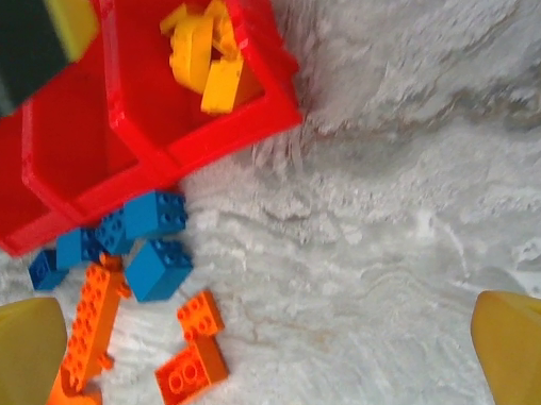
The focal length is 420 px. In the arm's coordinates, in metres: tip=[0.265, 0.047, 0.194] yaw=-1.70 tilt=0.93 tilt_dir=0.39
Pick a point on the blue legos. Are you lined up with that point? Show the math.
Blue legos: at (151, 233)
Where the gripper would land if lowered vertically: (443, 300)
Offset right in the image ≈ -0.209 m
Offset up in the image ≈ 0.055 m
Image right, in the arm's axes = (cos(yaw), sin(yaw)) = (cos(-1.70), sin(-1.70)) = (-0.129, -0.992)
Image up, in the arm's axes = (-sin(yaw), cos(yaw)) = (0.992, -0.129)
Move = offset right · image right + offset up · image up = -0.209 · (-0.129, -0.992) + 0.055 · (0.992, -0.129) = (0.082, 0.200) m
Goal = tip + move = (0.265, 0.047) + (0.082, 0.200) = (0.347, 0.247) m
Length of the move = √(0.082² + 0.200²) = 0.216 m
Lined up (within 0.02 m)? 0.216 ≥ 0.02, so no
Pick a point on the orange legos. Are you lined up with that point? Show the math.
Orange legos: at (98, 322)
Where the gripper would land if lowered vertically: (443, 300)
Offset right in the image ≈ -0.283 m
Offset up in the image ≈ -0.015 m
Image right, in the arm's axes = (cos(yaw), sin(yaw)) = (cos(-1.70), sin(-1.70)) = (-0.129, -0.992)
Image up, in the arm's axes = (-sin(yaw), cos(yaw)) = (0.992, -0.129)
Move = offset right · image right + offset up · image up = -0.283 · (-0.129, -0.992) + (-0.015) · (0.992, -0.129) = (0.022, 0.283) m
Goal = tip + move = (0.265, 0.047) + (0.022, 0.283) = (0.287, 0.330) m
Length of the move = √(0.022² + 0.283²) = 0.284 m
Lined up (within 0.02 m)? 0.284 ≥ 0.02, so no
